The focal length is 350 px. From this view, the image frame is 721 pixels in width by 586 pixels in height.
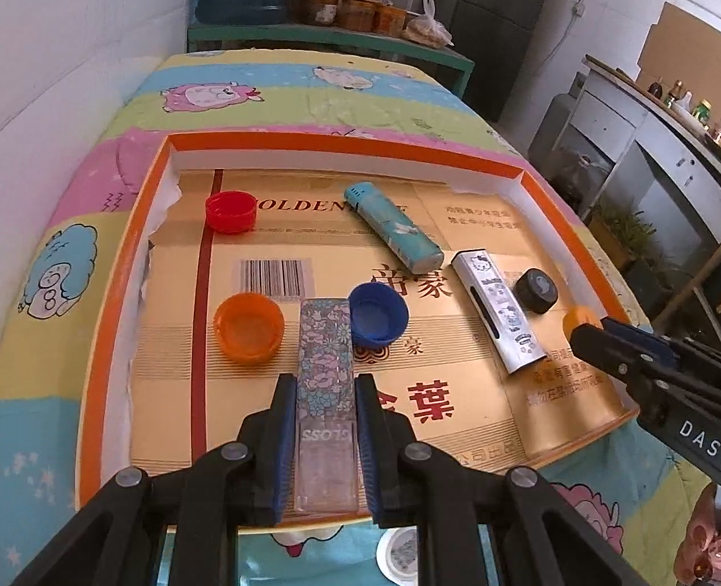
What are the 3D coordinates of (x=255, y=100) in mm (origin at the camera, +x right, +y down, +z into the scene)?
(-112, -216, 331)

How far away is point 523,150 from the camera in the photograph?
73.93 inches

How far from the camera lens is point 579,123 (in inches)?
43.47

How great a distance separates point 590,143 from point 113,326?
162.4 cm

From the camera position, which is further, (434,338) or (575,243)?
(575,243)

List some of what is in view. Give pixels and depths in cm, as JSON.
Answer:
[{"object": "orange tray", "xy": [104, 328], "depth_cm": 10.7}, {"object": "floral box", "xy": [323, 352], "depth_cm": 12.1}]

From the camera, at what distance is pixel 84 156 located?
0.223m

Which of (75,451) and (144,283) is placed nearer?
(75,451)

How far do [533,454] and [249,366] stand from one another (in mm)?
146

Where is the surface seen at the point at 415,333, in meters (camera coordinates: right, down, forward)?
(0.028, 0.020, 0.174)

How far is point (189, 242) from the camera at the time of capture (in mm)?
170

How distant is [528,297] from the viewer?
207 millimetres

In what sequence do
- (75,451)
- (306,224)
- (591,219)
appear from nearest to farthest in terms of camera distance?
(75,451) → (306,224) → (591,219)

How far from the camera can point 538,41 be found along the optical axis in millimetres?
1575

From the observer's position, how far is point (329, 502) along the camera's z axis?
93 millimetres

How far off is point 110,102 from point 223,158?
0.212 metres

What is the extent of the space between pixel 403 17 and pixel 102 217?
1016 mm

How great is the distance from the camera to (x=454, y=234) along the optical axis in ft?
0.771
